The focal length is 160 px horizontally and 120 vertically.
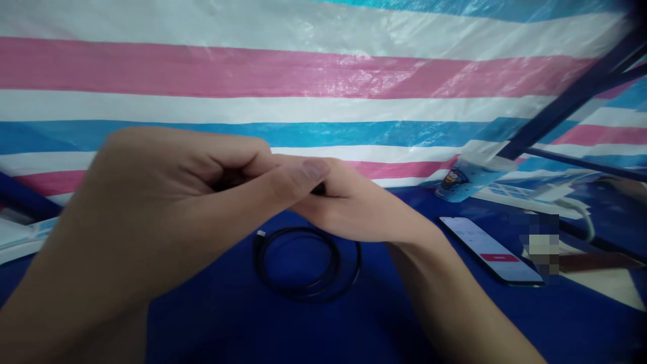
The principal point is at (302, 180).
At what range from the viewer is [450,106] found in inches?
13.30

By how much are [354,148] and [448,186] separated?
27.9 centimetres

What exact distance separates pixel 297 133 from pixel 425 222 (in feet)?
1.033

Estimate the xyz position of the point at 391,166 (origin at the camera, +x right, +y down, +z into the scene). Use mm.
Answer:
(246, -50, 438)

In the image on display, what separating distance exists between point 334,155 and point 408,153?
0.181m

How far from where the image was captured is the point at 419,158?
0.414 m

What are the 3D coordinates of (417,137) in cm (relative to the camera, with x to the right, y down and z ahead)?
(27.3, -13.4, 37.7)

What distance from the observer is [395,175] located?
1.541ft

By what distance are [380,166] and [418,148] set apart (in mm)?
98

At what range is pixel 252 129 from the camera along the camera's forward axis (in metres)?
0.329

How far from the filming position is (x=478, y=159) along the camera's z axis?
0.365 m

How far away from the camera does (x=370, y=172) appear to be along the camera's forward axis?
1.488 feet

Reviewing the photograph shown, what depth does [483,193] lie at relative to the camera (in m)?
0.442

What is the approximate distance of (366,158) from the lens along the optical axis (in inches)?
16.79

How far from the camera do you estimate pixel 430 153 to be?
404mm

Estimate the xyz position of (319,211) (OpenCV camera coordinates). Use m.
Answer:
(0.009, 0.022, 0.084)
